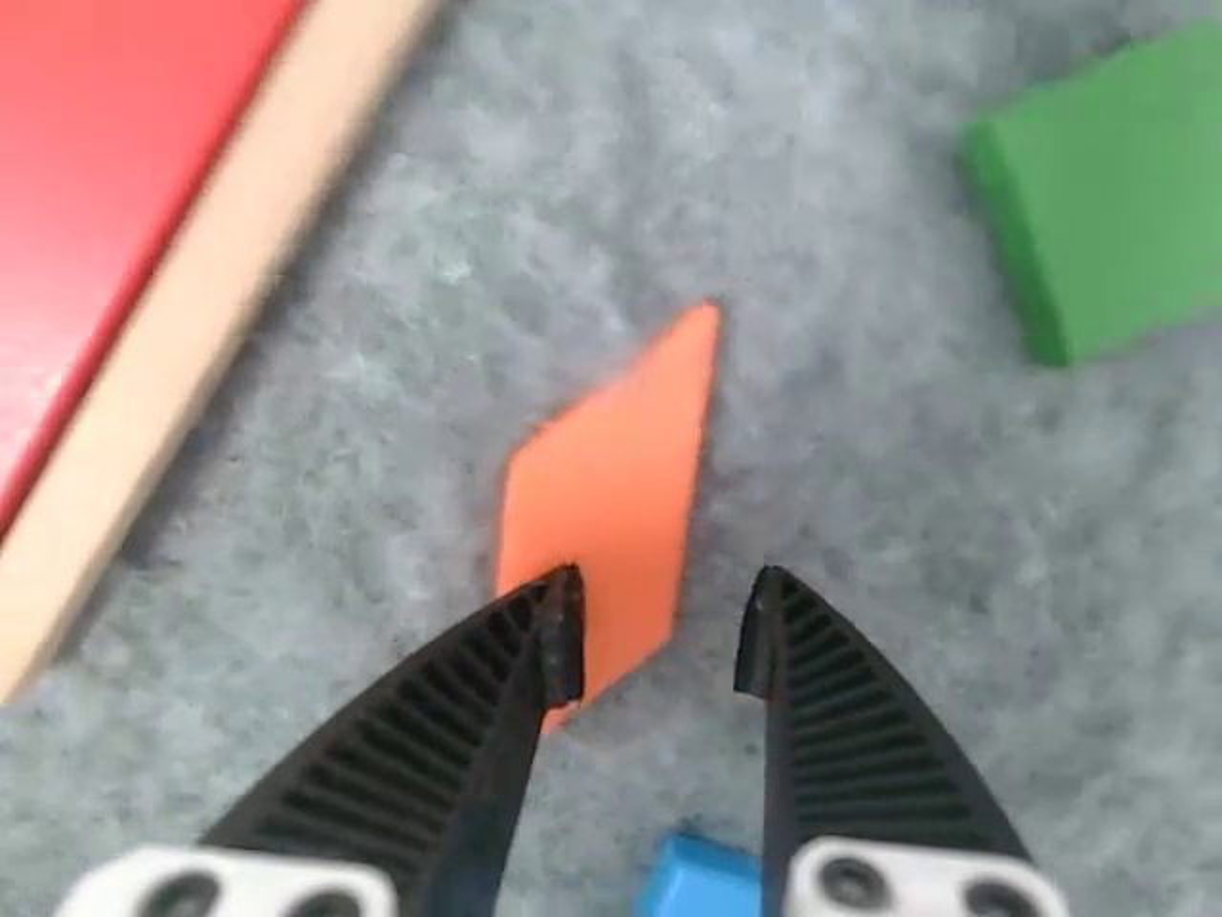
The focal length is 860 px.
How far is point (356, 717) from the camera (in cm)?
9.3
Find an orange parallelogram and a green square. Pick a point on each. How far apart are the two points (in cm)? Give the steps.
Orange parallelogram: at (600, 488), depth ≈ 12.1 cm
Green square: at (1096, 172), depth ≈ 11.3 cm
Gap across the image ≈ 7.8 cm
Depth gap = 12.1 - 11.3 = 0.8 cm
Distance = √(gap across the image² + depth gap²) = √(7.8² + 0.8²) = 7.8 cm
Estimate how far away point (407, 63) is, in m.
0.108
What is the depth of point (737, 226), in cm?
11.7
